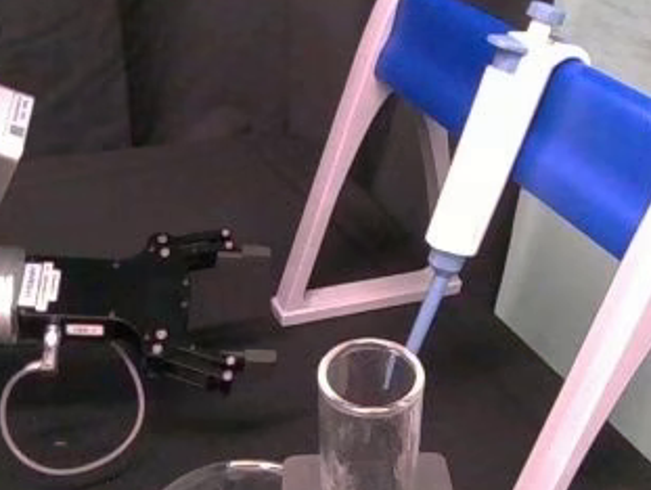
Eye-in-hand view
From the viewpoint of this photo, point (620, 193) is 38.2 cm away.
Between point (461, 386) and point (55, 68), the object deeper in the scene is point (55, 68).
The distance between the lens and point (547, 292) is 108.2 cm.
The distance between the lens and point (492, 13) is 91.8 cm.
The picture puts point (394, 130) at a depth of 100.6 cm.
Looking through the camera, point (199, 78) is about 90.9 cm away.
